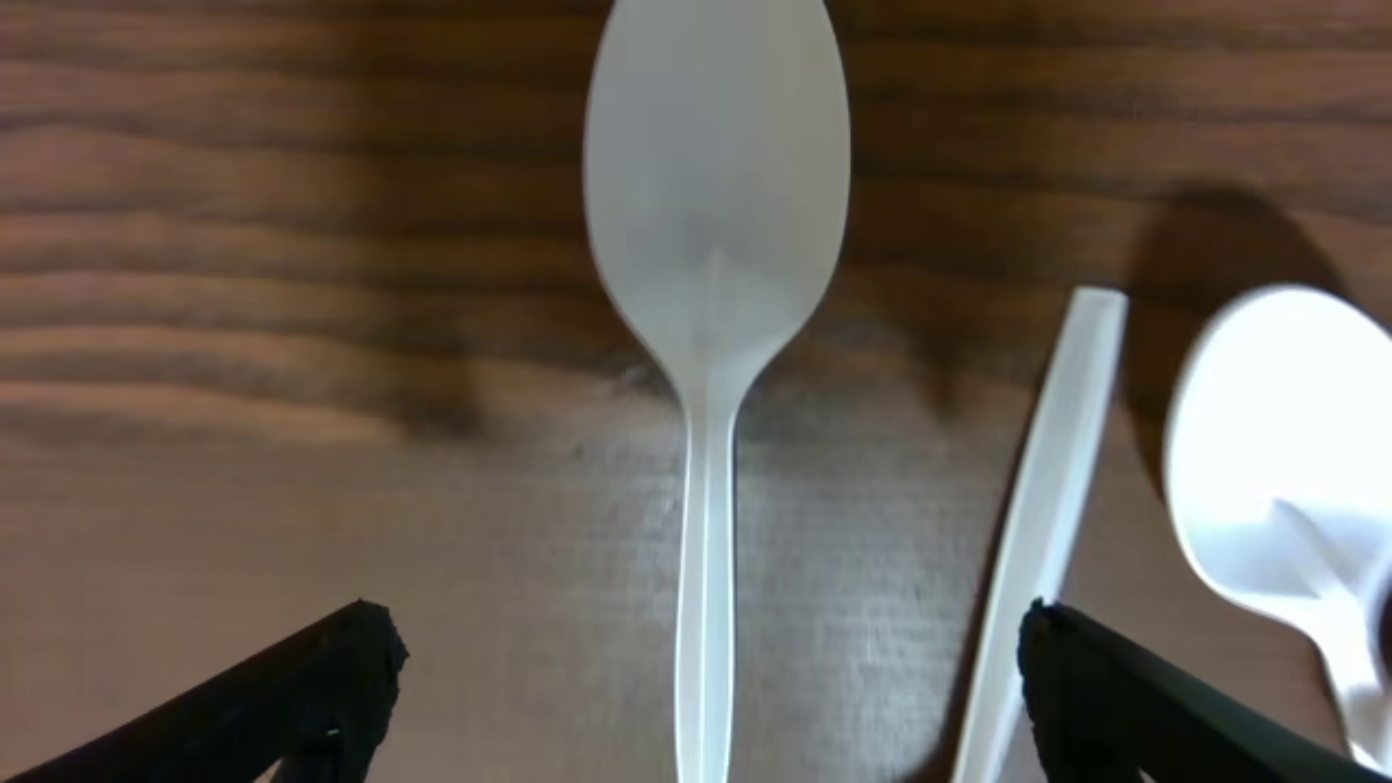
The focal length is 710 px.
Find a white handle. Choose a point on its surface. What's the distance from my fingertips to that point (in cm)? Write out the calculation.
Where the fingertips would meet: pixel (694, 643), depth ≈ 9.5 cm
White handle: pixel (707, 529), depth ≈ 12.9 cm
Forward = object depth - fingertip depth = 12.9 - 9.5 = 3.4 cm
Right of the fingertips ≈ 0.2 cm
Down from the fingertips ≈ -0.9 cm
Straight-line distance = sqrt(forward^2 + right^2 + down^2) = sqrt(3.4^2 + 0.2^2 + (-0.9)^2) = 3.5 cm
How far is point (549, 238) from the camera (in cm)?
11.5
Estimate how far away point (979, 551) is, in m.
0.126
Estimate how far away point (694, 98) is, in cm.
10.6
